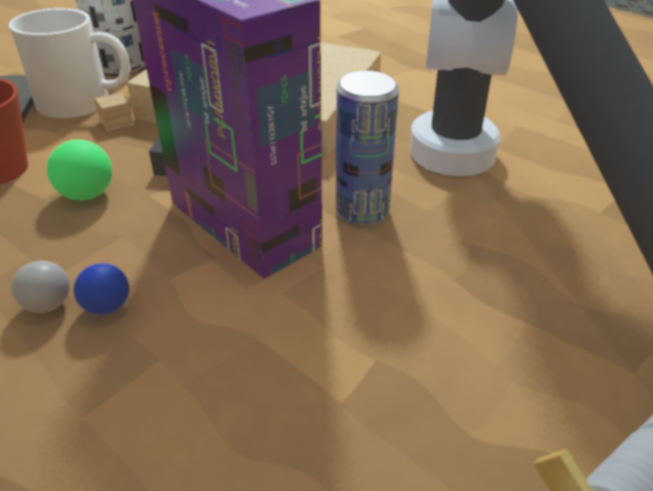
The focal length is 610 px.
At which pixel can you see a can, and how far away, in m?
(365, 146), 0.519 m

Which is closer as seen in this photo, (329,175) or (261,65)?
(261,65)

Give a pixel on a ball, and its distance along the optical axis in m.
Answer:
(79,169), 0.573 m

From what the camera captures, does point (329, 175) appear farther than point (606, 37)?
Yes

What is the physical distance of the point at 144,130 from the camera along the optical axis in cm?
71.6

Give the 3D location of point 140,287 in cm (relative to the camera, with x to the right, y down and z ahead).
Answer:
(-15.2, 3.4, 51.5)

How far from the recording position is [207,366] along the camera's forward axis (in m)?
0.45

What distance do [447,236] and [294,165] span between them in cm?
17.2

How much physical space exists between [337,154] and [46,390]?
291 mm

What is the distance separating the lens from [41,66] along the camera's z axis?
27.51 inches

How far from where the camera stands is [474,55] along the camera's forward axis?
0.57 meters

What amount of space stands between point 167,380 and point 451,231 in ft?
0.94

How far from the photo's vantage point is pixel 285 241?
1.692 ft

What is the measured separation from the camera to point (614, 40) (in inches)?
16.15

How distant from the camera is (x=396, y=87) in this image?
508 millimetres

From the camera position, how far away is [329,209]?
1.964 feet

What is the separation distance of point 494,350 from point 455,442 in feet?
0.29

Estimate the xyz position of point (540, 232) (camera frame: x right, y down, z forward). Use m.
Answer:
(0.203, -0.013, 0.571)
